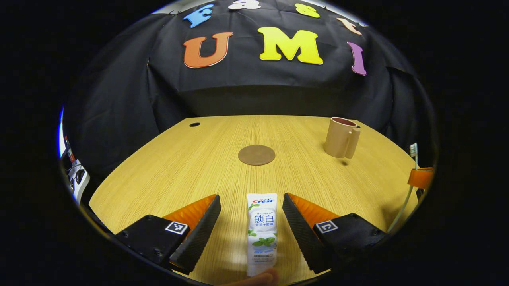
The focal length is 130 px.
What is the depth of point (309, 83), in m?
0.54
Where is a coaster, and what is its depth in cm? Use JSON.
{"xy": [257, 155], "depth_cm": 28.0}
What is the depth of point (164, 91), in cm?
53.0
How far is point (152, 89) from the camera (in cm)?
49.6
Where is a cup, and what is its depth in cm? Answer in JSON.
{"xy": [343, 132], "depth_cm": 22.1}
